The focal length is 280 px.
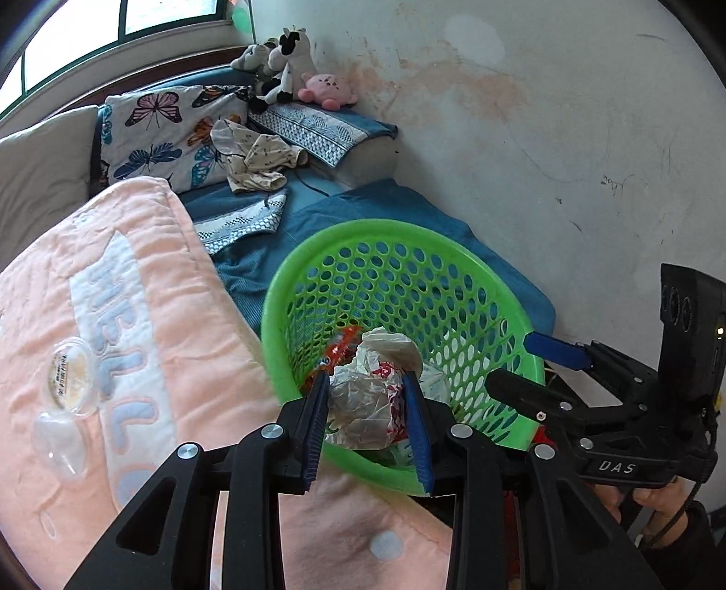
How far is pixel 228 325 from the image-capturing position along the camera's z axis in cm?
20.6

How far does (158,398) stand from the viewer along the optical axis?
158mm

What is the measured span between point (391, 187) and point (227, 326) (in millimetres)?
835

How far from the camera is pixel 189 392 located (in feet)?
0.544

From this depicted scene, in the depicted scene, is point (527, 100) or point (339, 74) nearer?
point (527, 100)

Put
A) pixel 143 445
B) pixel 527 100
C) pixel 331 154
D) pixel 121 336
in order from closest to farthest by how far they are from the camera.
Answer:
pixel 143 445 < pixel 121 336 < pixel 527 100 < pixel 331 154

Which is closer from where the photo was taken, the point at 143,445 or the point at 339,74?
the point at 143,445

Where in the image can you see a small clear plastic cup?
(72, 375)

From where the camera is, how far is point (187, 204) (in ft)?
2.338

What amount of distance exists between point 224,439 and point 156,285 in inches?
6.15

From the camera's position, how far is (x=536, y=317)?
2.258ft

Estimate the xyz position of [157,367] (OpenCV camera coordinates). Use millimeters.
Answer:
(-158, 54, 171)

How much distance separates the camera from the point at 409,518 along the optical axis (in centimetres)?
14.4

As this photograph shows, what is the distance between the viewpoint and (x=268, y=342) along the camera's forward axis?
17.9cm

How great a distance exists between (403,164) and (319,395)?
96.1 cm

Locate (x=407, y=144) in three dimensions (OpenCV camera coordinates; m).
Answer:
(0.149, -0.511, 0.855)

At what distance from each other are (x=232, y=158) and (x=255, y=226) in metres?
0.332

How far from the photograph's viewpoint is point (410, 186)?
0.936 m
